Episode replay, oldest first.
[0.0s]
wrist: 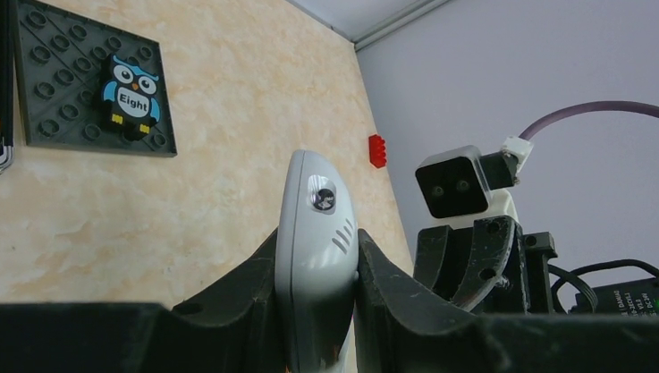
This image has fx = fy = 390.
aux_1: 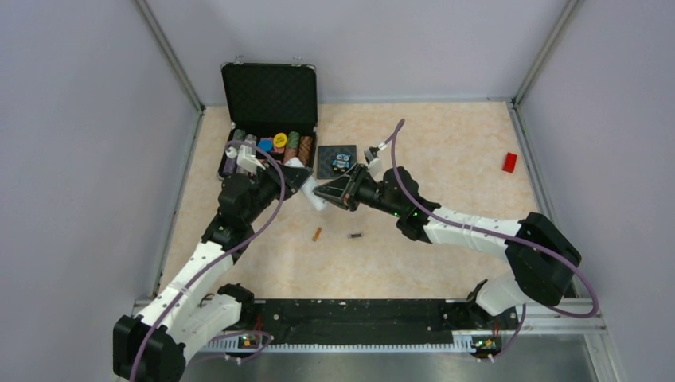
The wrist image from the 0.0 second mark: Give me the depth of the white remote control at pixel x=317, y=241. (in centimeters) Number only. 9.1
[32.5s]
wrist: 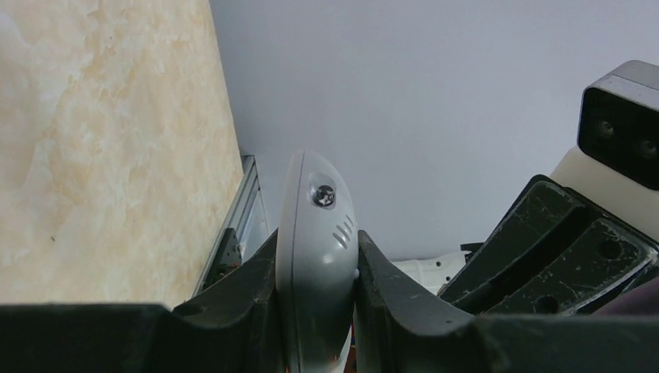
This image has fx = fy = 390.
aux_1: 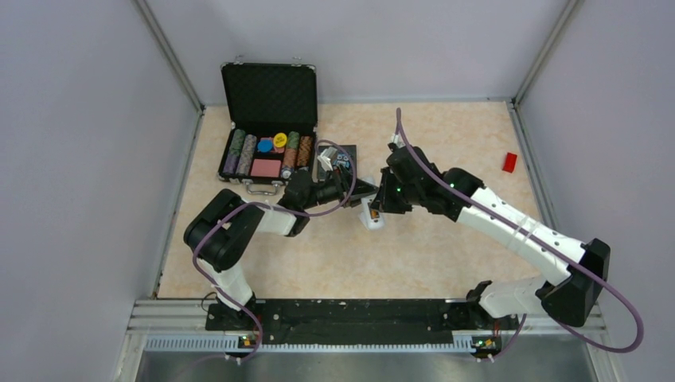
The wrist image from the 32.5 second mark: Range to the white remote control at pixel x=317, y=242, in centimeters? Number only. 9.4
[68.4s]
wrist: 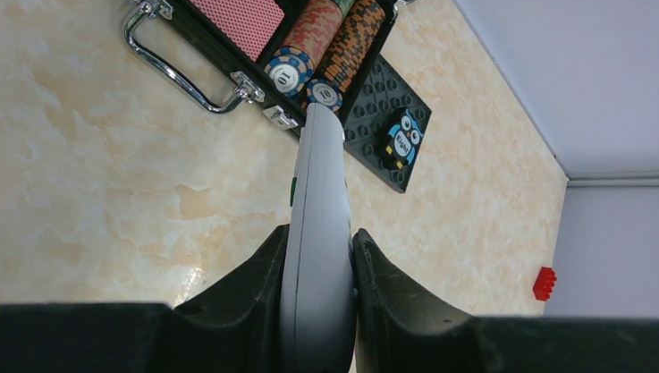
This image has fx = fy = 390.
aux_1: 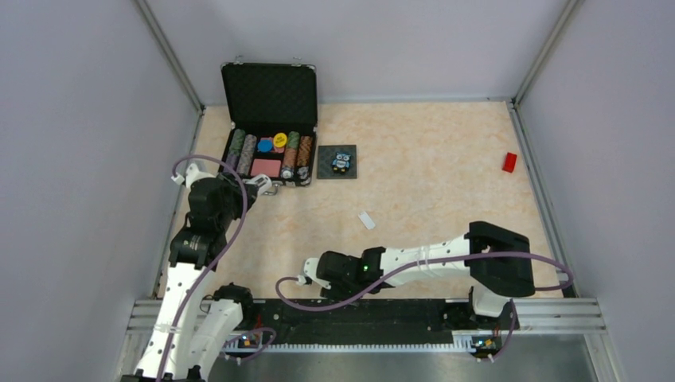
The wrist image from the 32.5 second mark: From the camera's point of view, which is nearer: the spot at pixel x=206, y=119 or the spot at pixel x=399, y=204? spot at pixel x=206, y=119
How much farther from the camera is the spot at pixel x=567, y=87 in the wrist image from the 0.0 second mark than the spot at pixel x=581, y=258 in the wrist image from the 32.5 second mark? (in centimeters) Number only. 56.9
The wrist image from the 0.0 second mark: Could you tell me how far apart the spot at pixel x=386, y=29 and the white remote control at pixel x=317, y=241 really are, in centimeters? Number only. 91.6
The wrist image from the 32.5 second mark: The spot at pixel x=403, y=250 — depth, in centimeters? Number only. 87.2
